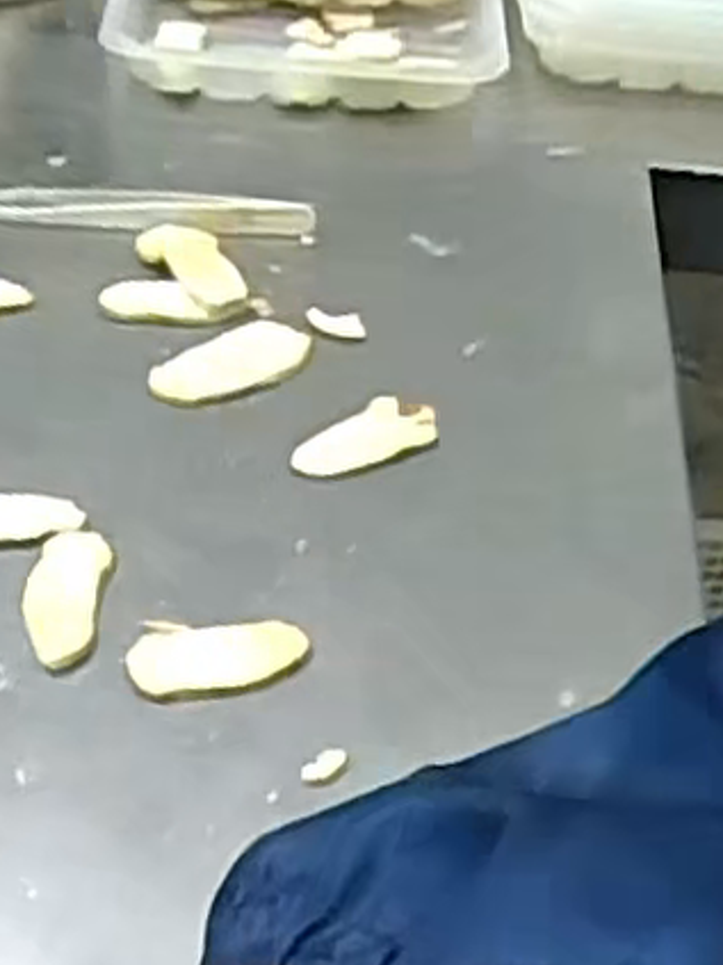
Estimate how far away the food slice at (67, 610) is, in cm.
40.6
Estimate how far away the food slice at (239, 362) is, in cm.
47.9
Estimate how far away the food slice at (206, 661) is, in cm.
38.9
